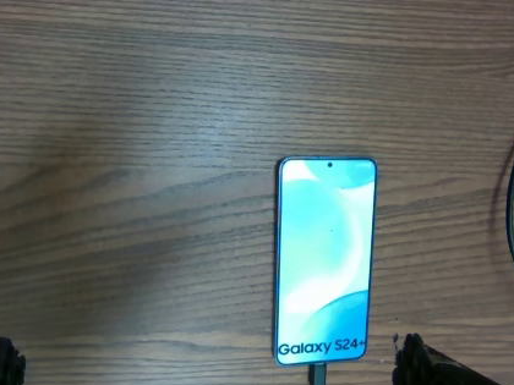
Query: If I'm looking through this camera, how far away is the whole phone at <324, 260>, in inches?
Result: around 11.6 inches
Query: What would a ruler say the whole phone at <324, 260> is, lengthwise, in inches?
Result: around 6.2 inches
